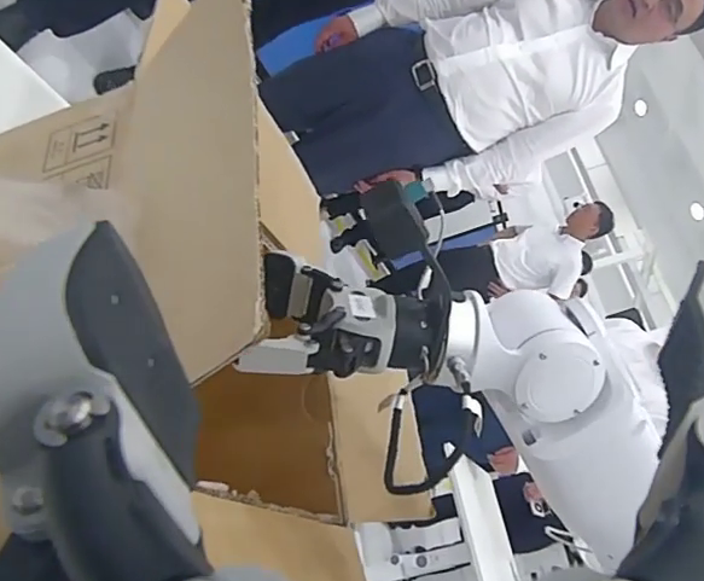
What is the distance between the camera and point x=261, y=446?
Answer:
56.1 cm.
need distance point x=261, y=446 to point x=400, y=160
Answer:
99.5 cm.
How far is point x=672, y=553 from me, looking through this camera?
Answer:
6.3 cm.
